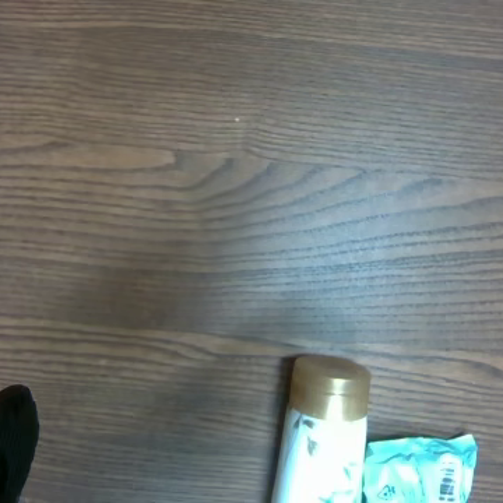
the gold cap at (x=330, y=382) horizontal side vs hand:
right
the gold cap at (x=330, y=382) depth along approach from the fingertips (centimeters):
13.1
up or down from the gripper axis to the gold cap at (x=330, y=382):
down
